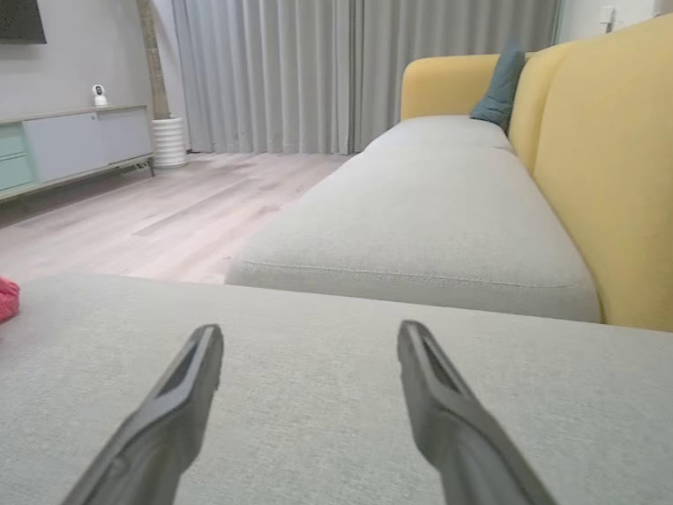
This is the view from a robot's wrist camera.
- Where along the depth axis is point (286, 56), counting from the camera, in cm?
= 379
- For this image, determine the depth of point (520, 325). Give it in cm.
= 41
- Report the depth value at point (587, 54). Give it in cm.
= 107
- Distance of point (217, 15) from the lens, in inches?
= 150
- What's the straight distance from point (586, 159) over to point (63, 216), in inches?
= 94
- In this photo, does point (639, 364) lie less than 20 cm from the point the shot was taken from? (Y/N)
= N
